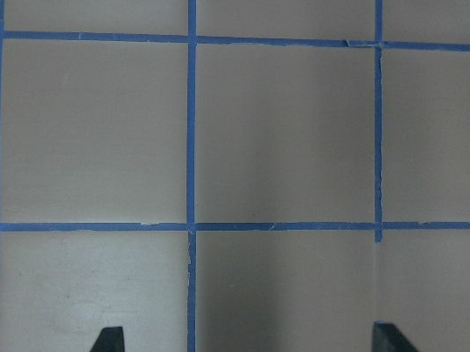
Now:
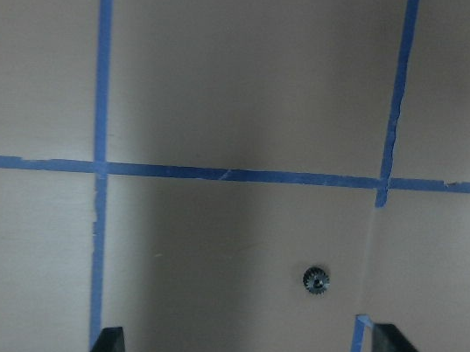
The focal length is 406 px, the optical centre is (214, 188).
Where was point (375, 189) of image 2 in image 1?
[373, 230]
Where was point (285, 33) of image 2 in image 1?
[303, 135]
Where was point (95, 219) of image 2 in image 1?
[189, 263]
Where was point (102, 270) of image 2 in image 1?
[193, 298]
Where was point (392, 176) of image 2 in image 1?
[383, 220]
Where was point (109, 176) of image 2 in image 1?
[197, 232]
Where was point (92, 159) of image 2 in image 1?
[185, 221]
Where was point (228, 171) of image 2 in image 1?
[274, 224]
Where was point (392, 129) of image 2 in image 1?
[378, 190]
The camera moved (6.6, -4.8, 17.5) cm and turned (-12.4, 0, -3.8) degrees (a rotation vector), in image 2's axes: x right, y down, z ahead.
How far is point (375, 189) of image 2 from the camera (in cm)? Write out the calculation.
Match in image 1: (373, 230)
Lens distortion: small
Corrected for the turn = (373, 230) rotated by (12.4, 0, 3.8) degrees = (373, 152)
Parallax in y = 152 - 189 = -37 px
Pixels from centre = 152 - 188 = -36 px
Depth = (focal length * move down - pixels from centre * move ahead) / parallax = (406 * (-4.8) - (-36) * 17.5) / (-37) = (-1948.8 - (-630)) / (-37) = -1318.8 / (-37) = 35.6 cm
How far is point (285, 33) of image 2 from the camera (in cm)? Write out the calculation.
Match in image 1: (303, 135)
Lens distortion: small
Corrected for the turn = (303, 135) rotated by (12.4, 0, 3.8) degrees = (314, 48)
Parallax in x = 314 - 285 = 29 px
Pixels from centre = 314 - 214 = 100 px
Depth = (focal length * move right - pixels from centre * move ahead) / parallax = (406 * 6.6 - 100 * 17.5) / 29 = (2679.6 - 1750) / 29 = 929.6 / 29 = 32.1 cm
